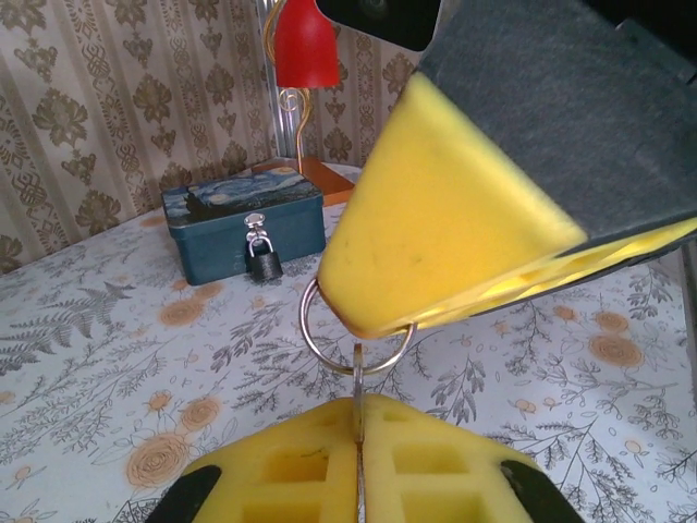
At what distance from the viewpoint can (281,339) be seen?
38.6 cm

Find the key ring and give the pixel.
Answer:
[327, 351]

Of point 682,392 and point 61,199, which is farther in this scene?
point 61,199

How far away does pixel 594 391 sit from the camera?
313 millimetres

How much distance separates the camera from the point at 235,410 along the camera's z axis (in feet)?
1.042

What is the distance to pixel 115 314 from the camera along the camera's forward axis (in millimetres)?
433

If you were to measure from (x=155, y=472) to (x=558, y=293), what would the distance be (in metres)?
0.380

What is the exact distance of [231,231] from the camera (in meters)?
0.459

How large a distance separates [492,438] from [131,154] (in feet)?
2.062

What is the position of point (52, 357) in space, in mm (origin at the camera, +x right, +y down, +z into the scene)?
(-270, 86, 379)

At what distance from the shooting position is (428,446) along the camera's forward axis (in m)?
0.072

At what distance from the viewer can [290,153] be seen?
92.4 centimetres

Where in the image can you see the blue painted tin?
(219, 222)

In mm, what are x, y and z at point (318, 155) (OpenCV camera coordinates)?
(-73, -231, 917)

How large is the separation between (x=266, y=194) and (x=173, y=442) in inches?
11.48

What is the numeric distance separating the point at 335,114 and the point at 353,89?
64 mm

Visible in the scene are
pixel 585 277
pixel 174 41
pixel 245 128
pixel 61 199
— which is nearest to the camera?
pixel 585 277

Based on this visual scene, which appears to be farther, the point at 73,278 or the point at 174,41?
the point at 174,41

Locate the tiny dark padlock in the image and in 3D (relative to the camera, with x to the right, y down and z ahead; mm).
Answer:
(261,262), at (-99, 0, 464)

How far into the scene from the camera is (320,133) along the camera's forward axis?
88.8 centimetres
